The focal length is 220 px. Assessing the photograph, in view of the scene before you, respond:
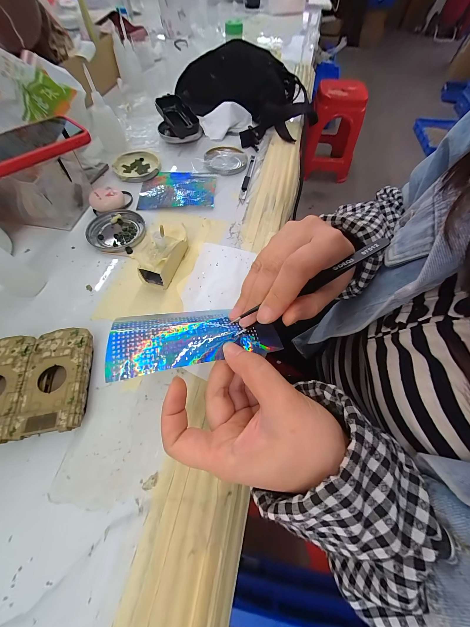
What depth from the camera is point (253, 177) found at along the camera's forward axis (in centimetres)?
39.3

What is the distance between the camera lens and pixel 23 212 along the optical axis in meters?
0.314

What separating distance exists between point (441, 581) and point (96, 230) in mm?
459

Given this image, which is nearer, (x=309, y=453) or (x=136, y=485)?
(x=309, y=453)

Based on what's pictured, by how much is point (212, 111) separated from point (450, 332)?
59.2cm

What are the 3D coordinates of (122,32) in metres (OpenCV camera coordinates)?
(-0.265, -0.662, 0.527)

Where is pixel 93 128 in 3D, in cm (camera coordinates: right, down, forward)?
(-25.6, -33.5, 40.6)

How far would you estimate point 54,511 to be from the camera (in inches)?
7.03

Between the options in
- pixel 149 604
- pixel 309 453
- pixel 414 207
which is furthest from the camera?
pixel 414 207

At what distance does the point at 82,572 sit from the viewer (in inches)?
6.43

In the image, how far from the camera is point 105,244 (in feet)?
1.039

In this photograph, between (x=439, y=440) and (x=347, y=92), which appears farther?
(x=347, y=92)

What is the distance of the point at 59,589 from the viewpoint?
0.522ft

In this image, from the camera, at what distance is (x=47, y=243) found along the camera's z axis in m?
0.314

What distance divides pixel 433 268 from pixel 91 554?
0.315 m

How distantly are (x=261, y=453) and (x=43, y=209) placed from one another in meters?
0.392

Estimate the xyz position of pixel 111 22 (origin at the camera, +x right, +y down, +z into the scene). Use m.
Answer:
(-0.292, -0.684, 0.526)

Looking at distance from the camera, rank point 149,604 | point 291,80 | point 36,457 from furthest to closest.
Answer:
point 291,80 → point 36,457 → point 149,604

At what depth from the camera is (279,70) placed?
47.0 centimetres

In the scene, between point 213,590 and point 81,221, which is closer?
point 213,590

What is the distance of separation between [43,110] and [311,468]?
58.0 centimetres

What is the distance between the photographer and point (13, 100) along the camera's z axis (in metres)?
0.325

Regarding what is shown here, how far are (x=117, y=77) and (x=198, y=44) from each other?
1.914ft
